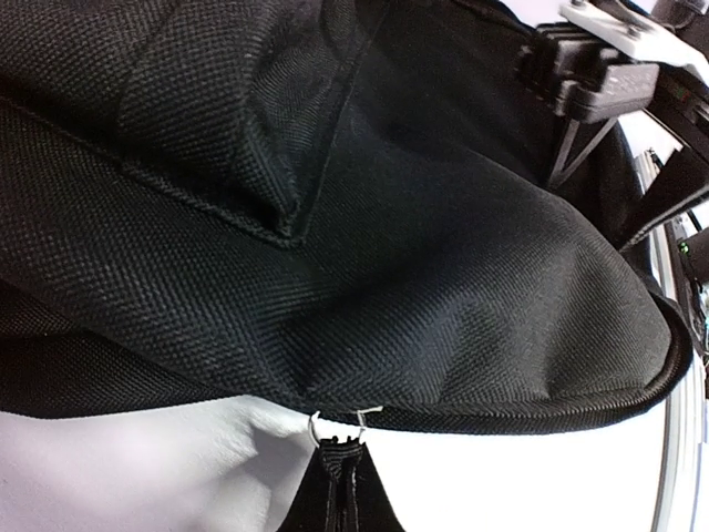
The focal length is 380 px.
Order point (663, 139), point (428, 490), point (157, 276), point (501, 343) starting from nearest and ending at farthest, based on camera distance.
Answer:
1. point (157, 276)
2. point (501, 343)
3. point (428, 490)
4. point (663, 139)

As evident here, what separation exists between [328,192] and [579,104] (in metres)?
0.08

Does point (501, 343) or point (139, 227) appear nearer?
point (139, 227)

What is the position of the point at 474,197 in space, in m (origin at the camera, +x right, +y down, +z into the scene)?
(0.038, -0.018, 0.106)

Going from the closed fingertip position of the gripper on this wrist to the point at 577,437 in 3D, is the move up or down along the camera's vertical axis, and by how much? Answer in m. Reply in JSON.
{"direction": "down", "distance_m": 0.034}

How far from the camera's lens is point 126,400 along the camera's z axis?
7.8cm

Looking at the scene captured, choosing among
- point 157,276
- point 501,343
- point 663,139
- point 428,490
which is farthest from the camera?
point 663,139

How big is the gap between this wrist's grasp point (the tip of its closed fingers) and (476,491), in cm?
6.2

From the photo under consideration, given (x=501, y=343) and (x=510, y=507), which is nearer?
(x=501, y=343)

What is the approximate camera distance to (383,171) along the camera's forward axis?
11.1 centimetres

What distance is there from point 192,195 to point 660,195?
0.626ft

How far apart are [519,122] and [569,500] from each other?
8.44 inches

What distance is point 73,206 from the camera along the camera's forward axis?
2.27 inches

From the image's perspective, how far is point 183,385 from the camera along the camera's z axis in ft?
0.28

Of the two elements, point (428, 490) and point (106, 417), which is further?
point (428, 490)

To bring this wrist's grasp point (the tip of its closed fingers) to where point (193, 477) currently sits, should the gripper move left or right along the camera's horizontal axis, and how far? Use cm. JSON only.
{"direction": "left", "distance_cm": 4.0}

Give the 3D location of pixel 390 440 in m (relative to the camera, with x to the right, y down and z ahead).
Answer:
(0.014, 0.057, 0.109)

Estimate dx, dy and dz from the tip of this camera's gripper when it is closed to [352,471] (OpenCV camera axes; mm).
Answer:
(1, -5, -19)

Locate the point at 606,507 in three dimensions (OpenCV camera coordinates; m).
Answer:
(0.142, 0.135, 0.140)

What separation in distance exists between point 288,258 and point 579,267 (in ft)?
0.28

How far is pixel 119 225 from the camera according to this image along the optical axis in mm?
60

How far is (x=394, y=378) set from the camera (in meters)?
0.07

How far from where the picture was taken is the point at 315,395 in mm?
71

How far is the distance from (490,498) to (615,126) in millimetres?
232

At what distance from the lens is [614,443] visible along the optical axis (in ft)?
0.51

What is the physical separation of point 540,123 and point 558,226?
6.09 inches

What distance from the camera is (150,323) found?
0.06 meters
